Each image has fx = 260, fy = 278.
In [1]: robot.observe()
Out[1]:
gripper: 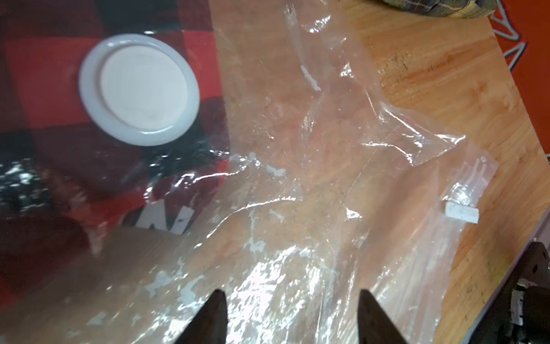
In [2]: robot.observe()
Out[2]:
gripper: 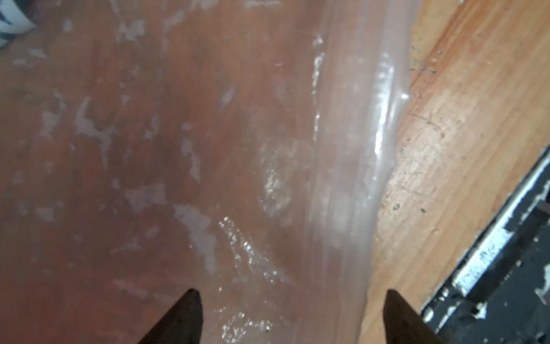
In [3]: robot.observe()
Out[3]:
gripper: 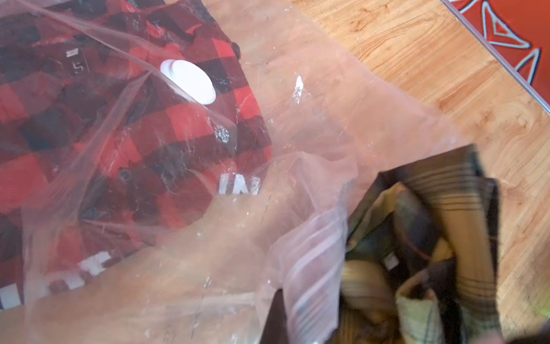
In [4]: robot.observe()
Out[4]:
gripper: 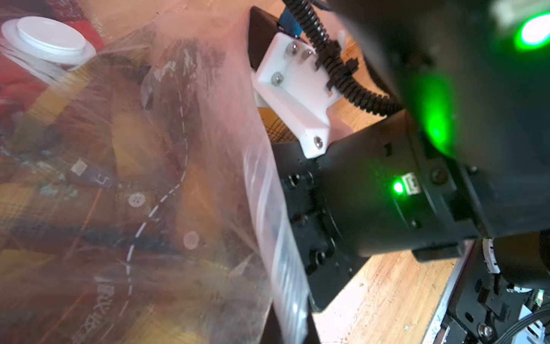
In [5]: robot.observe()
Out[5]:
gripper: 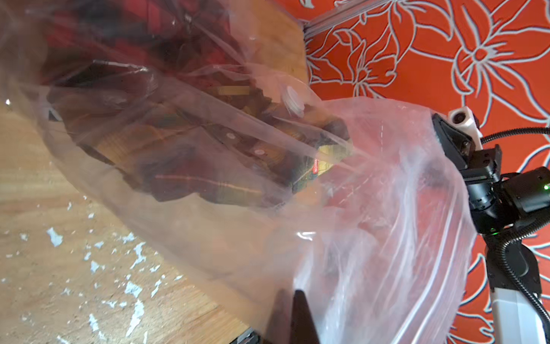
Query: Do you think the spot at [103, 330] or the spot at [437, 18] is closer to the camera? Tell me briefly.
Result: I'd say the spot at [103, 330].
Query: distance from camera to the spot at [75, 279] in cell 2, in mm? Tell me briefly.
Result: Estimated at 149 millimetres.
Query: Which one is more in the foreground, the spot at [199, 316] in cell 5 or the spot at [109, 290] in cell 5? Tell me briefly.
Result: The spot at [109, 290] in cell 5 is nearer.
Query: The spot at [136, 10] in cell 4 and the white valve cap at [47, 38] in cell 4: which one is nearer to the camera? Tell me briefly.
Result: the white valve cap at [47, 38] in cell 4
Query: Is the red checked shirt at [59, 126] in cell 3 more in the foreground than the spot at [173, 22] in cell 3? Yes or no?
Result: Yes
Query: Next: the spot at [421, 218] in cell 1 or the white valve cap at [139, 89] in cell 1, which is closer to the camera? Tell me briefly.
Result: That's the white valve cap at [139, 89] in cell 1.
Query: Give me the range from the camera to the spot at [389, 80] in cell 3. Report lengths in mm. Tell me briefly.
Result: The spot at [389, 80] in cell 3 sits about 356 millimetres away.
